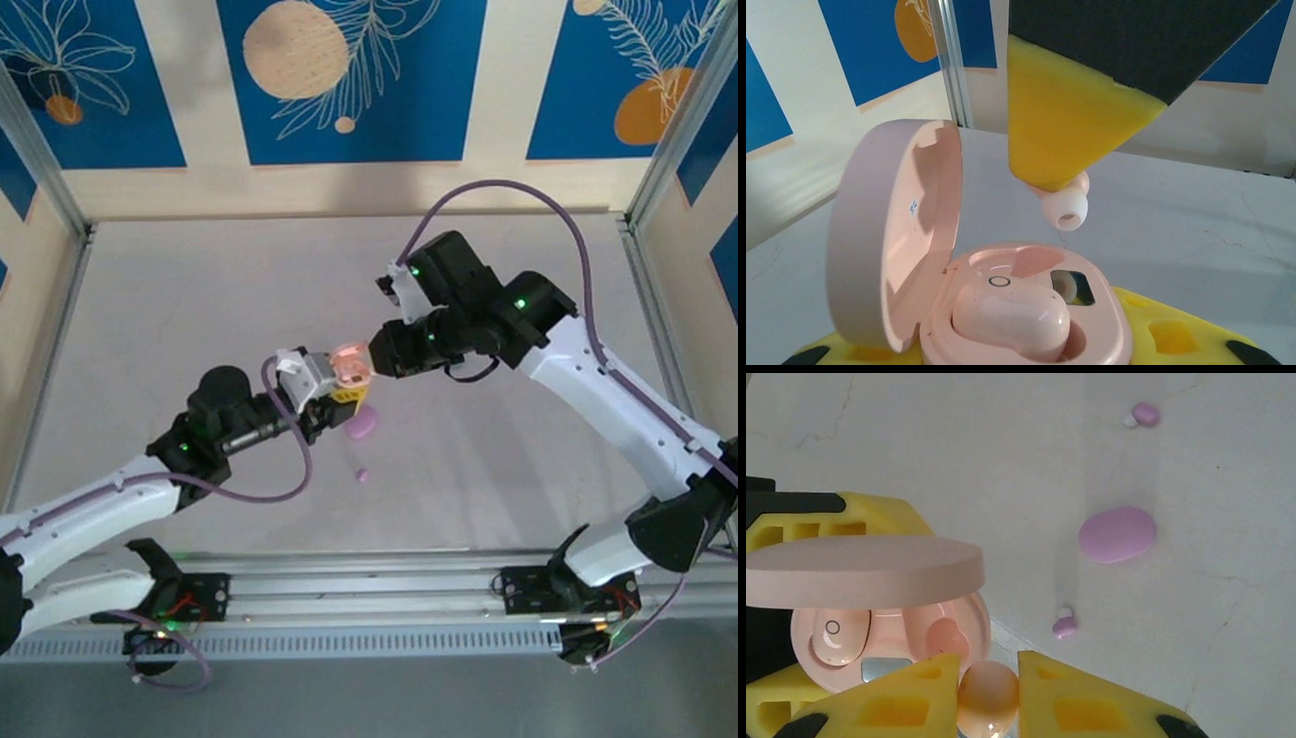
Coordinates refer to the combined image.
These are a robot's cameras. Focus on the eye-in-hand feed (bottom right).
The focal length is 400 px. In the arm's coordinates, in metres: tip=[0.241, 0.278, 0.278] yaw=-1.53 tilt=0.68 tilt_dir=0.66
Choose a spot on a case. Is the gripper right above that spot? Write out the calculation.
Case: pixel (1117, 535)
Going straight down, the gripper lands at: (990, 670)
Error right in the picture ≈ 0.001 m
Error up in the picture ≈ 0.046 m
Picture right, in the arm's axes = (cos(yaw), sin(yaw)) = (cos(-1.53), sin(-1.53)) = (0.041, -0.999)
Picture up, in the arm's axes = (-sin(yaw), cos(yaw)) = (0.999, 0.041)
Move = error right · picture right + error up · picture up = 0.001 · (0.041, -0.999) + 0.046 · (0.999, 0.041) = (0.046, 0.001) m
New position = tip + move = (0.241, 0.278) + (0.046, 0.001) = (0.287, 0.279) m
Length of the move = √(0.046² + 0.001²) = 0.046 m
Lined up (within 0.02 m)? 0.046 ≥ 0.02, so no
